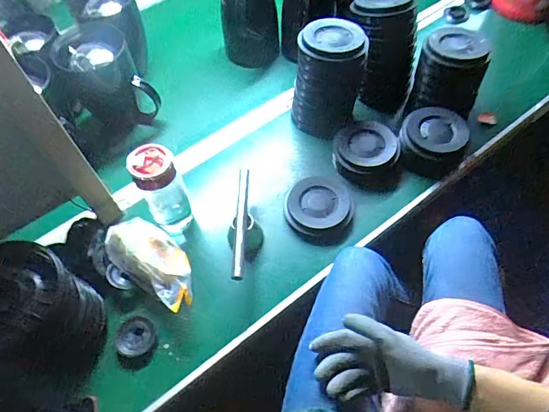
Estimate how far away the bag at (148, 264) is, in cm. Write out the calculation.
Opposite edges: (107, 228), (192, 299)
Physical size ~ 17.8 cm
Size in the image = sqrt((192 - 107)**2 + (299 - 228)**2) = 111 px
Focal length ~ 420 px
Distance = focal length * physical size / size in the image = 420 * 17.8 / 111 = 67.4 cm
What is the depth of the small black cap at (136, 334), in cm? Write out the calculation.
Opposite edges: (136, 315), (136, 357)
Physical size ~ 6.4 cm
Size in the image = 357 - 315 = 42 px
Distance = focal length * physical size / size in the image = 420 * 6.4 / 42 = 64.0 cm
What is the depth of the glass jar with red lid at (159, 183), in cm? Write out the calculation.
Opposite edges: (140, 145), (185, 229)
Physical size ~ 15.6 cm
Size in the image = sqrt((185 - 140)**2 + (229 - 145)**2) = 95 px
Distance = focal length * physical size / size in the image = 420 * 15.6 / 95 = 69.0 cm
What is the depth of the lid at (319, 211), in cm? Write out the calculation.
Opposite edges: (284, 210), (354, 210)
Physical size ~ 12.8 cm
Size in the image = 354 - 284 = 70 px
Distance = focal length * physical size / size in the image = 420 * 12.8 / 70 = 76.8 cm
